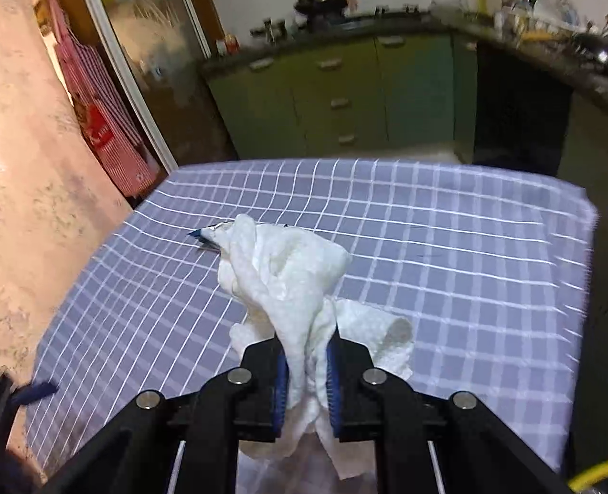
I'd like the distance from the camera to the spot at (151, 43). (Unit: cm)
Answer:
Approximately 90.5 centimeters
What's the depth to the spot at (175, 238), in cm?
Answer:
Approximately 40.5 centimeters
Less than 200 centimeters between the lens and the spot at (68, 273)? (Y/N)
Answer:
Y
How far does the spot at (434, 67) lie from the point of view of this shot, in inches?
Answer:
Approximately 45.4 inches
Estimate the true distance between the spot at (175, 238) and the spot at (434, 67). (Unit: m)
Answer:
Approximately 1.427 meters
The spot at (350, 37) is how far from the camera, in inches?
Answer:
Approximately 44.2 inches
